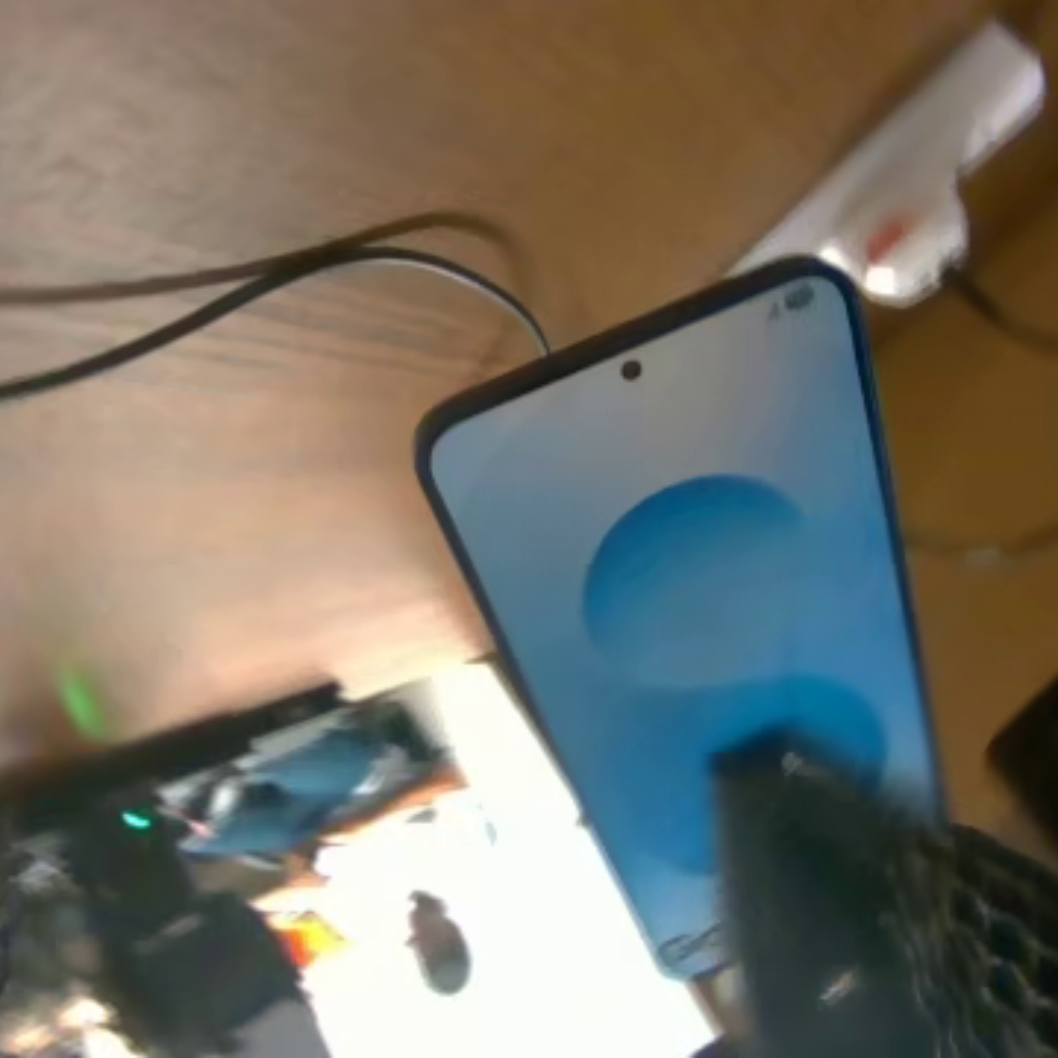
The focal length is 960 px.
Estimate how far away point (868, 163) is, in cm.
41.9
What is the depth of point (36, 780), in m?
0.491
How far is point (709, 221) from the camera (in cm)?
39.7
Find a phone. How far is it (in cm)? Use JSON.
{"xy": [659, 474], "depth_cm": 16.1}
